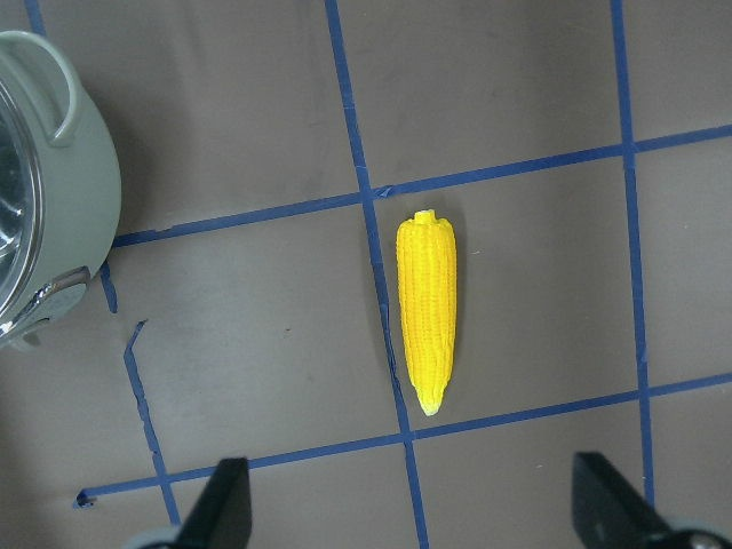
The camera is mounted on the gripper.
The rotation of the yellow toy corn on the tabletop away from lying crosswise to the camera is 88°.
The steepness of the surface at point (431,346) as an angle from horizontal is 10°.
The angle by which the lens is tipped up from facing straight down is 12°.
